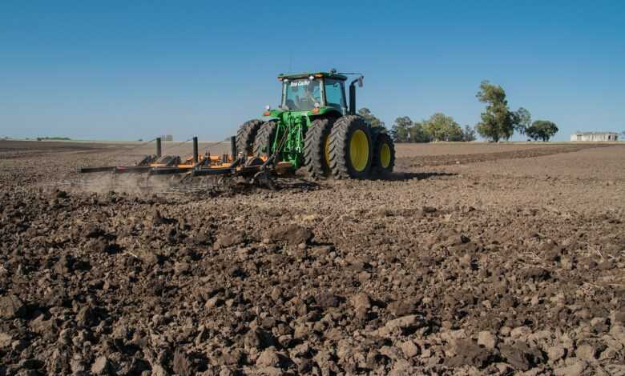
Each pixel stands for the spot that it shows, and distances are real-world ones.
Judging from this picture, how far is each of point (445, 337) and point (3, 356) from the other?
2516mm

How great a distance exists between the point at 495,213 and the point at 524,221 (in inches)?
26.0

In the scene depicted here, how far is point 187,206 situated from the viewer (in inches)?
303

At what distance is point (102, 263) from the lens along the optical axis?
15.3ft

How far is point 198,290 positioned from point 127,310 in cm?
50

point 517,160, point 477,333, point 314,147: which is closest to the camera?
point 477,333

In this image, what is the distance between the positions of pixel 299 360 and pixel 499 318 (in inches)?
54.9

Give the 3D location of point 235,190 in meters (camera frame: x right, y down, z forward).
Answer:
(-1.28, 0.03, 9.29)

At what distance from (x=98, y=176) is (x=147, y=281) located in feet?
19.5

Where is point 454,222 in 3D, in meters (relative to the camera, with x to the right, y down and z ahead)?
(1.67, 0.40, 6.58)

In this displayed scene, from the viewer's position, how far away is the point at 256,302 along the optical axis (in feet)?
12.6

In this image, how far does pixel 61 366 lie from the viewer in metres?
2.91

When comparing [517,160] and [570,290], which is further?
[517,160]

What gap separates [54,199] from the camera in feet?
24.7

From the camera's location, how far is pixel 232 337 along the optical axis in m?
3.34

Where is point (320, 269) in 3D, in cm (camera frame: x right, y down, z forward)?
(6, 67, 459)

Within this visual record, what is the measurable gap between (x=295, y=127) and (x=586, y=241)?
6674mm

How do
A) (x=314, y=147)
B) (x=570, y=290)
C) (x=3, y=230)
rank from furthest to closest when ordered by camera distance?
(x=314, y=147) → (x=3, y=230) → (x=570, y=290)

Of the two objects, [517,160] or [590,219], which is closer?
[590,219]

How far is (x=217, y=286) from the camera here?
13.4 ft

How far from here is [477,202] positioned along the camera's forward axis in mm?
8320

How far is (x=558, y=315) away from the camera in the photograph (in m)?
3.61

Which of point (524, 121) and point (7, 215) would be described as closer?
point (7, 215)
